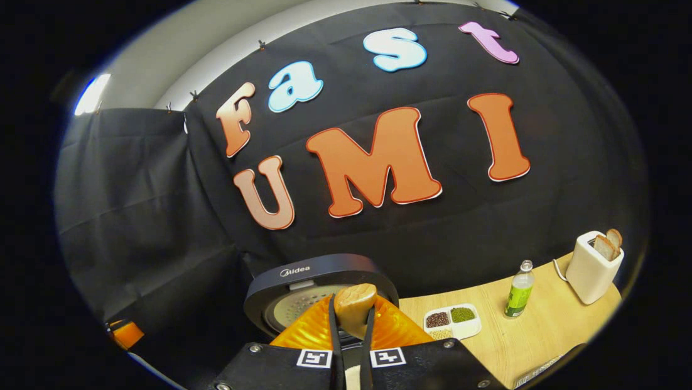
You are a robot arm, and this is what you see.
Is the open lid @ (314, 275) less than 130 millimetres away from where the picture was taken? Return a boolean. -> false
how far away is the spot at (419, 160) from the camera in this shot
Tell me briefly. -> Maybe 566 millimetres.
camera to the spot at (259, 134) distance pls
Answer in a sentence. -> I'd say 745 millimetres.
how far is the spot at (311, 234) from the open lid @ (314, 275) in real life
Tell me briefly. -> About 557 millimetres.
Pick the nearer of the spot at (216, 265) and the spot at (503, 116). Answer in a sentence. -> It looks like the spot at (503, 116) is nearer.
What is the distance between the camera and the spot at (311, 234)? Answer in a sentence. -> Its depth is about 756 millimetres.
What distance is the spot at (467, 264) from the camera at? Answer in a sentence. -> I'd estimate 571 millimetres.
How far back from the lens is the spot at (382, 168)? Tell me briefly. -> Somewhere near 608 millimetres.
